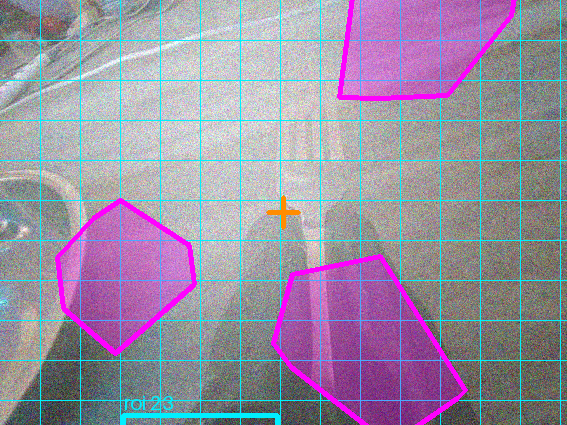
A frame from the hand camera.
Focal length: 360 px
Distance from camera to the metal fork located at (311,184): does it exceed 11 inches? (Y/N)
N
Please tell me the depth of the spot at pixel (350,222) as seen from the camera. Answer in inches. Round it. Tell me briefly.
It's roughly 4 inches from the lens.
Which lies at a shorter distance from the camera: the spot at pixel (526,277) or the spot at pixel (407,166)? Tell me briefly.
Closer: the spot at pixel (526,277)
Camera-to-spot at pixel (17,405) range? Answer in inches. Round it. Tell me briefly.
I'd estimate 3 inches.
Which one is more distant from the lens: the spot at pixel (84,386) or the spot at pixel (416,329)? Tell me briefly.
The spot at pixel (84,386) is the farther one.
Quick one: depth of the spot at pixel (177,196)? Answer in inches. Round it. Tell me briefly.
About 6 inches from the camera.
